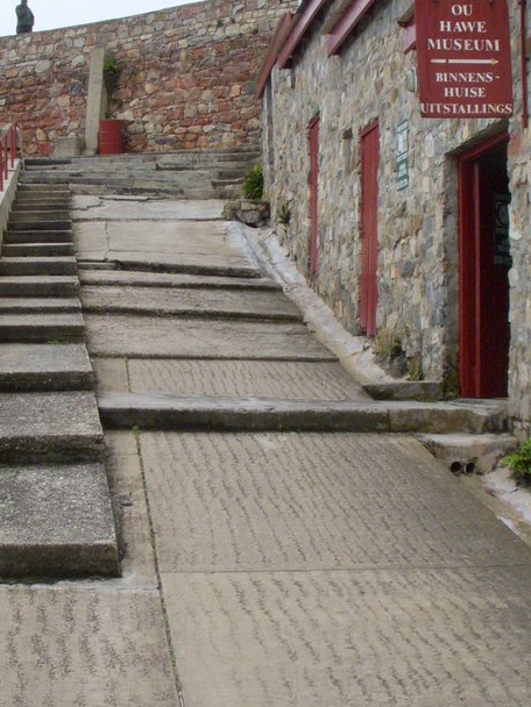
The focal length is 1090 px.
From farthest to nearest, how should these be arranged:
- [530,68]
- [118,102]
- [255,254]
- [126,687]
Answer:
[118,102]
[255,254]
[530,68]
[126,687]

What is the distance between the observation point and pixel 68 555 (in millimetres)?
4175

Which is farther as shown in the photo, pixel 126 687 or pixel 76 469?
pixel 76 469

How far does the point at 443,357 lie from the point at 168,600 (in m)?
3.50

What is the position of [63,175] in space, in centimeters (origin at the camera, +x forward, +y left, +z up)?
(1461, 273, 241)

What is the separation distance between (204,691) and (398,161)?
521 cm

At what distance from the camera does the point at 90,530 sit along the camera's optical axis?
14.3 ft

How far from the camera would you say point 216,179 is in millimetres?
14779

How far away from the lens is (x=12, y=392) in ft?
20.3

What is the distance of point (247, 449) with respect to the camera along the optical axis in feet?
19.1

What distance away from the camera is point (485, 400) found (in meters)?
6.76

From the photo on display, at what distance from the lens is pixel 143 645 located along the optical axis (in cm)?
363

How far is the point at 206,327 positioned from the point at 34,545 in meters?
4.76

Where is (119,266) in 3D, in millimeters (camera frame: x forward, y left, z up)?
(10254, 1382, 820)

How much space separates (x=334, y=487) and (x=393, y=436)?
1.00m

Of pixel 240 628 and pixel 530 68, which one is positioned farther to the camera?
pixel 530 68

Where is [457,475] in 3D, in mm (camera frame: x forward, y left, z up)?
(5820, -1014, -645)

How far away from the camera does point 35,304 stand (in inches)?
322

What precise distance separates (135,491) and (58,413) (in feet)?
2.81

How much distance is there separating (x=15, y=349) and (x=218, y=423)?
169cm

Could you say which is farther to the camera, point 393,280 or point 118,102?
point 118,102

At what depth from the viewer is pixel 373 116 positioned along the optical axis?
8.48 m

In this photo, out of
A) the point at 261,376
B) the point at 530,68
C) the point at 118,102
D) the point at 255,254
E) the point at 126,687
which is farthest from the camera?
the point at 118,102
